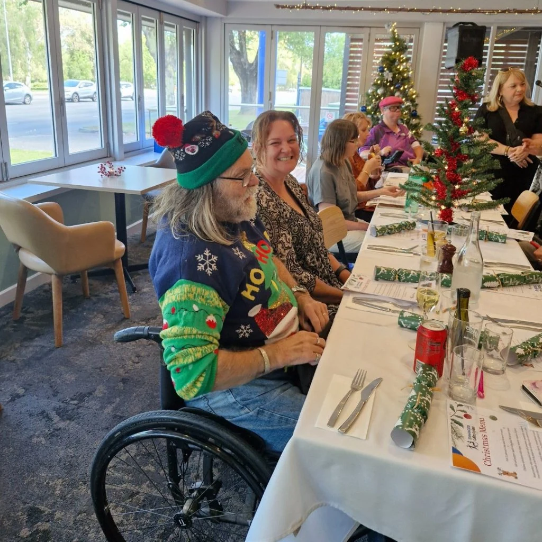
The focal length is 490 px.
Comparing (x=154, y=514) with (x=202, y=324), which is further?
(x=154, y=514)

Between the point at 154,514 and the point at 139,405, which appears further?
the point at 139,405

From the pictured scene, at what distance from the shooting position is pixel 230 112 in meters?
7.48

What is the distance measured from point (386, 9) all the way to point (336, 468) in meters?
6.65

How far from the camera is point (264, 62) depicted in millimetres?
7176

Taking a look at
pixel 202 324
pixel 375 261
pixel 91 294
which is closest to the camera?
pixel 202 324

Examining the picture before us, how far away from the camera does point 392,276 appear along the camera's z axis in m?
1.66

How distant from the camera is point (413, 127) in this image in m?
6.71

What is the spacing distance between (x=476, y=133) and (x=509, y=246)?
0.52m

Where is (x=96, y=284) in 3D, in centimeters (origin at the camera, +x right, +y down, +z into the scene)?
(-126, 10, 355)

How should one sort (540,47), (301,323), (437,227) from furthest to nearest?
(540,47), (437,227), (301,323)

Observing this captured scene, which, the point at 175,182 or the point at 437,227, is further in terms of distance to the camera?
the point at 437,227

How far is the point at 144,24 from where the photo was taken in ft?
17.6

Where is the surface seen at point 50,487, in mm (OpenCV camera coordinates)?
(-765, 749, 1709)

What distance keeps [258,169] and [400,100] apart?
3640 millimetres

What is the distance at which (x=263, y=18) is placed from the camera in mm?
6902

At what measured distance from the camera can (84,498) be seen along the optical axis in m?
1.67

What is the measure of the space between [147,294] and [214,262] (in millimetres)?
2401

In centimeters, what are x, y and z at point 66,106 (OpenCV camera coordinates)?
(-174, -140, 420)

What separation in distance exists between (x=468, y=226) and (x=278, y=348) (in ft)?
3.71

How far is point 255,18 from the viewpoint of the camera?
691 centimetres

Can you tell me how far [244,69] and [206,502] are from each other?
6980 mm

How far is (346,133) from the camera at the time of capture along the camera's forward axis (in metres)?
2.88
